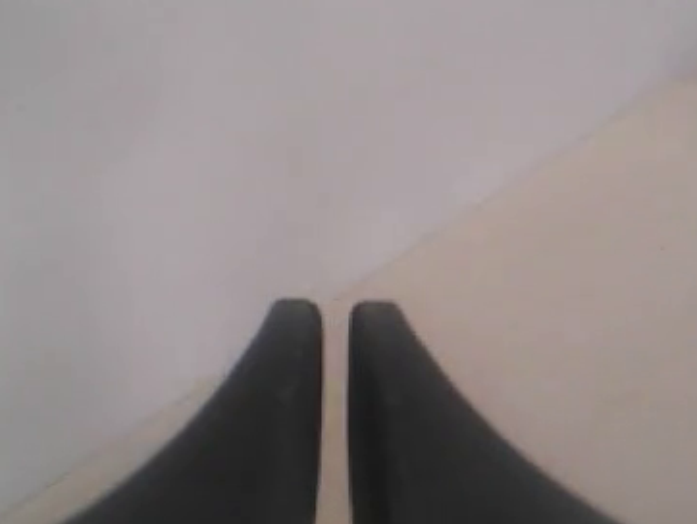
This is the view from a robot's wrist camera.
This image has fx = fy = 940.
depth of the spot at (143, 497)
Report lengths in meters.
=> It's about 0.073 meters away.
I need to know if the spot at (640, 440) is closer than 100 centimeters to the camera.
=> Yes.
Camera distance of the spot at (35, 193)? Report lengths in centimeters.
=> The depth is 55.2 centimeters.
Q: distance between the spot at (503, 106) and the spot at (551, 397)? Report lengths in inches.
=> Estimated: 11.8 inches.
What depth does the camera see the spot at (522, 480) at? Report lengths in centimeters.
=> It's about 8.0 centimeters away.
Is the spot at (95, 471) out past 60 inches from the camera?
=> No.
